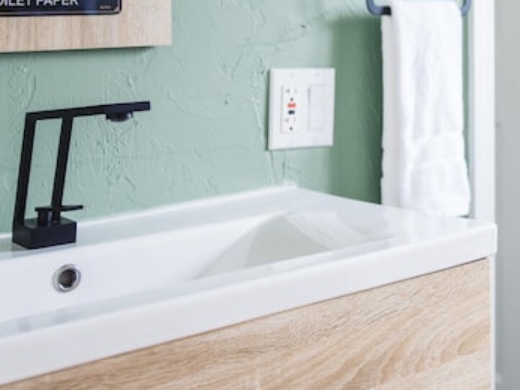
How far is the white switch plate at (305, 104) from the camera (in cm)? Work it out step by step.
Opposite edges: (301, 68), (301, 149)
Actual size ≈ 12.9 cm
Size in the image = 149 - 68 = 81 px
Focal length ≈ 1080 px
Distance from the camera = focal length × actual size / size in the image = 1080 × 12.9 / 81 = 172.0 cm
